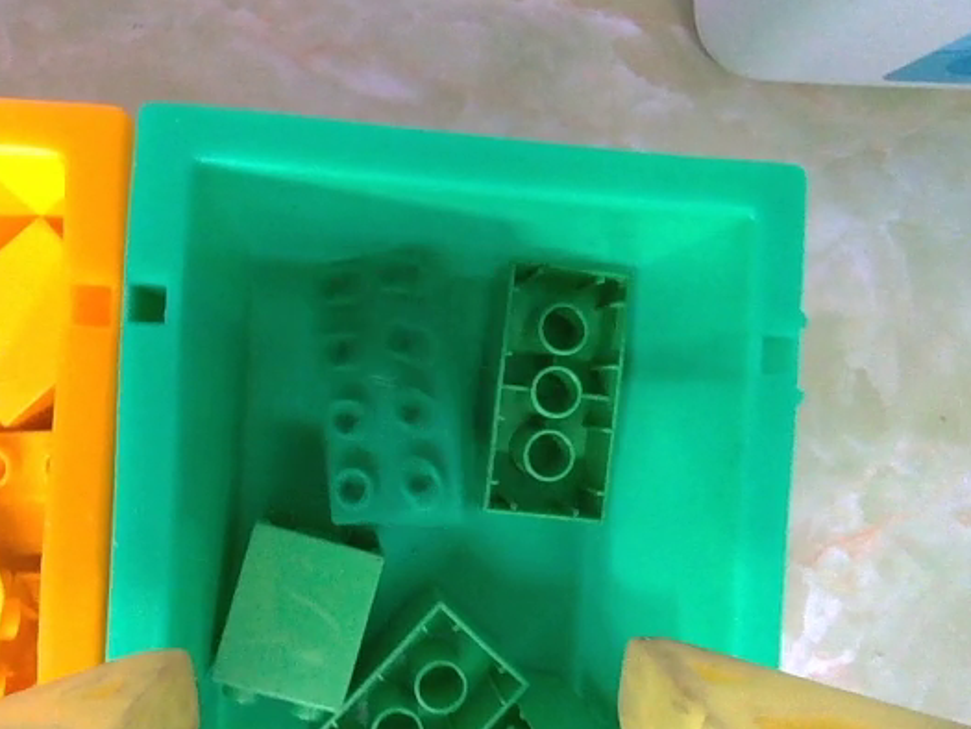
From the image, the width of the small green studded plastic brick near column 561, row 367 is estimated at 3.0 cm.
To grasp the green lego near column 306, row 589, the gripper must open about 3.1 cm.
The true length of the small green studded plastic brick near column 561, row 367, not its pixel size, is 6.3 cm.
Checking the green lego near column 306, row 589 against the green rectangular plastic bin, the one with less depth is the green rectangular plastic bin.
